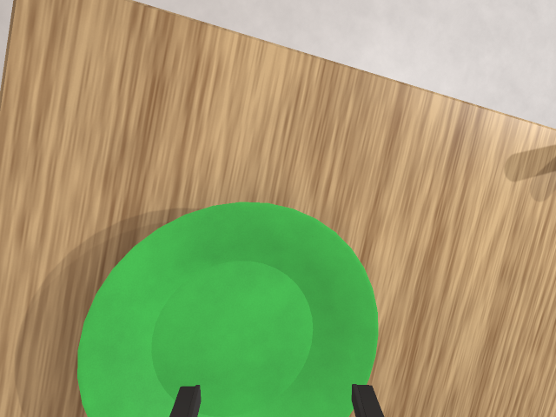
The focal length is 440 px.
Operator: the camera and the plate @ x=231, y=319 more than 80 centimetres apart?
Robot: Nope
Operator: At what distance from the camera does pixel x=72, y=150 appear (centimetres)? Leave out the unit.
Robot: 26.6
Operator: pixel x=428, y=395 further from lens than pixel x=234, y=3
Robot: Nope
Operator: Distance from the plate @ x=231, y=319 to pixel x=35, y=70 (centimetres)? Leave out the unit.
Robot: 19.9
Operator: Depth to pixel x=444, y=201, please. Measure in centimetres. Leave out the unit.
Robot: 35.7
